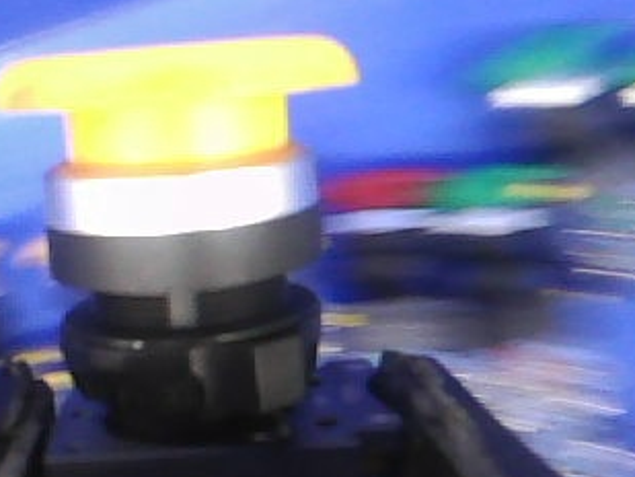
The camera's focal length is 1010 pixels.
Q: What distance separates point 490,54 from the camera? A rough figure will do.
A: 13 in
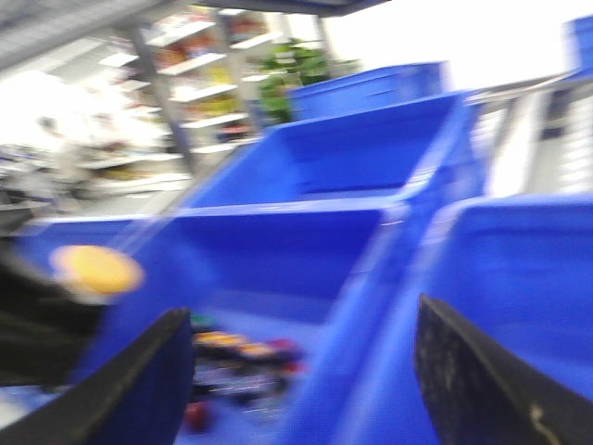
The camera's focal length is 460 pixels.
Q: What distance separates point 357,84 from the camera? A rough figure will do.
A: 64 in
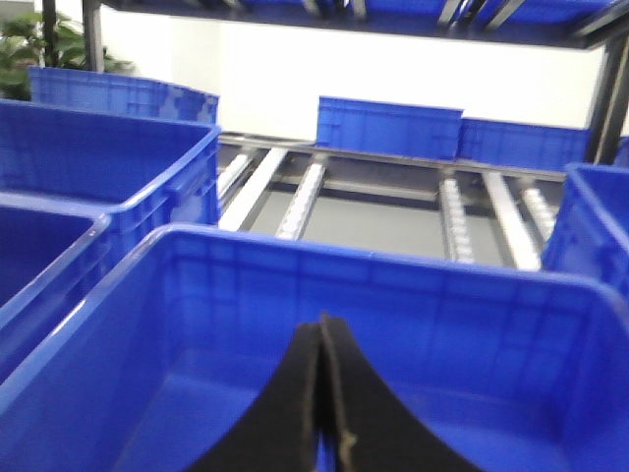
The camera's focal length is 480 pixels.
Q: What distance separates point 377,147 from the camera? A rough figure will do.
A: 58 in
